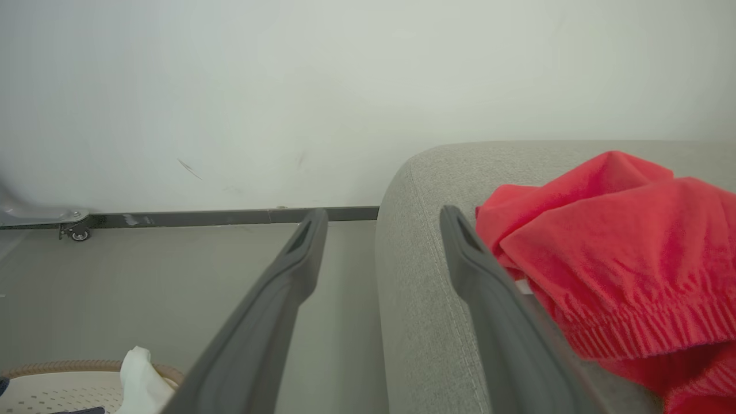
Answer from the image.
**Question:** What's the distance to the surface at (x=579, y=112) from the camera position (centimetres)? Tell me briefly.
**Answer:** Along the camera's viewing axis, the surface at (x=579, y=112) is 67.2 cm out.

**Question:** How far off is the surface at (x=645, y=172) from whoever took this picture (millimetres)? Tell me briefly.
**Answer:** Relative to the camera, the surface at (x=645, y=172) sits at a depth of 161 mm.

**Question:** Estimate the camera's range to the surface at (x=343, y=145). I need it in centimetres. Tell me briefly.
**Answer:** The range from the camera to the surface at (x=343, y=145) is 68.1 cm.

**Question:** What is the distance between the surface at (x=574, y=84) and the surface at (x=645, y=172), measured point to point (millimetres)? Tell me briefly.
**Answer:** From the surface at (x=574, y=84) to the surface at (x=645, y=172) it is 612 mm.

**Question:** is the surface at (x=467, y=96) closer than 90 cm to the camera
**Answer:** yes

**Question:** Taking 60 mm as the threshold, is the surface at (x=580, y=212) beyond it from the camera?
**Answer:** yes

